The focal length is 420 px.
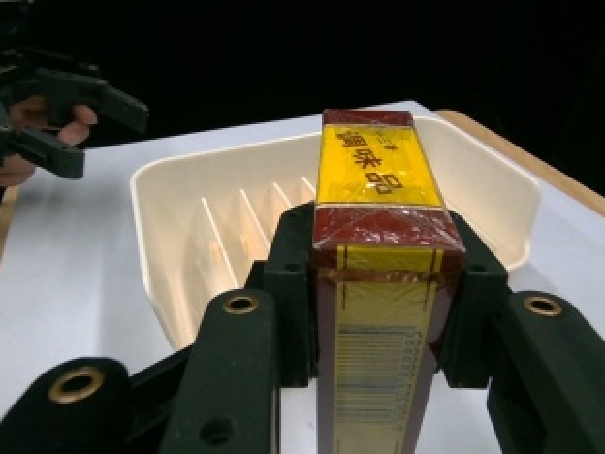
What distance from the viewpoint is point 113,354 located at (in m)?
0.274

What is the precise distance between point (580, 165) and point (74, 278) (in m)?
1.405

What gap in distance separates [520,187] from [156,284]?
22.5 cm

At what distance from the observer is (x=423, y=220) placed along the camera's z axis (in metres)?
0.081

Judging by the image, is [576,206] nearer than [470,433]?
No

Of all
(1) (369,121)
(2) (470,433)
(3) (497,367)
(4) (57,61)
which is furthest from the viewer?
(4) (57,61)

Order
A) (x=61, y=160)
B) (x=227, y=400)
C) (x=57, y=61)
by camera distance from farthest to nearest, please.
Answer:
1. (x=57, y=61)
2. (x=61, y=160)
3. (x=227, y=400)

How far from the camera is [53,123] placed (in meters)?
0.361

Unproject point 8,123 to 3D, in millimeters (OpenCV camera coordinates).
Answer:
(-185, -66, 277)

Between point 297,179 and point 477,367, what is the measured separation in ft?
0.819

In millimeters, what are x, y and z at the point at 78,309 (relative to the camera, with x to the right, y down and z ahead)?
(-156, 58, 306)

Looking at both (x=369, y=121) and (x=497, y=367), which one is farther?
(x=369, y=121)

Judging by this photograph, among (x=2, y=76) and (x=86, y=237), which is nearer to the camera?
(x=2, y=76)

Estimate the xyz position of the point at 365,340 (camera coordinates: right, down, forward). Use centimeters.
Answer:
(1.3, 2.3, 8.6)

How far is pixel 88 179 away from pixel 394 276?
439 mm

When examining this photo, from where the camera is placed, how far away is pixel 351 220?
0.081 metres

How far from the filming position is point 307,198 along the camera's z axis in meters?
0.317

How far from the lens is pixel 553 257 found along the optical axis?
0.330 m

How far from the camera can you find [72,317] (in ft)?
0.982

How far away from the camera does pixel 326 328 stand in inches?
3.37

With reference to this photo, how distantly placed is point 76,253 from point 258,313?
1.091ft

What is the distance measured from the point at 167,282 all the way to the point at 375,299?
20.7 cm

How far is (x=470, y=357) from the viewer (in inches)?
3.21
